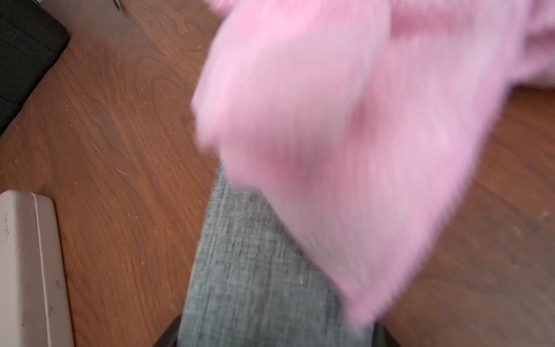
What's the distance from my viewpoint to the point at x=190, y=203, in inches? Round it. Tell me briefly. Around 6 inches.
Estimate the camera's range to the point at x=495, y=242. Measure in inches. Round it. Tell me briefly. About 4 inches.
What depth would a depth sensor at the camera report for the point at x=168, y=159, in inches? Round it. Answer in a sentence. It's 7 inches away.
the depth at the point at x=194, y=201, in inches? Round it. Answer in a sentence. It's roughly 6 inches from the lens.
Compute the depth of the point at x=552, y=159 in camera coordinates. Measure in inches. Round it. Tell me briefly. Somewhere near 4 inches.
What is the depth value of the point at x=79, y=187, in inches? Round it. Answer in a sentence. Its depth is about 8 inches.
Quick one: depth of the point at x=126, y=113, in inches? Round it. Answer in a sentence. It's roughly 8 inches from the lens.
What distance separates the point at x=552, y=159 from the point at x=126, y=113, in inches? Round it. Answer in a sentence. They're about 10 inches apart.
